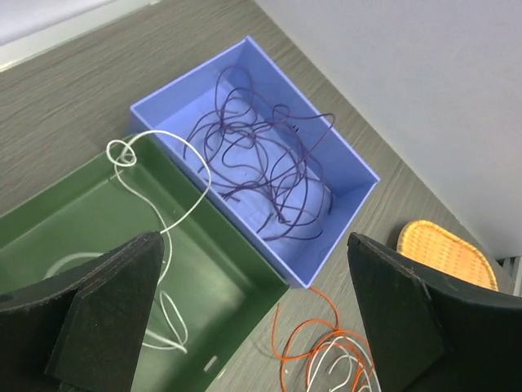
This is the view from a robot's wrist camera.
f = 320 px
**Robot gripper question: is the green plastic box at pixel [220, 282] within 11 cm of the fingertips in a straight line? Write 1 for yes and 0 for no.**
0

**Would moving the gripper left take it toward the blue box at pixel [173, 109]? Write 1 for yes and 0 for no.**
1

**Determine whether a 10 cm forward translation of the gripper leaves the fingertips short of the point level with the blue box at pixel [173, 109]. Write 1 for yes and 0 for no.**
1

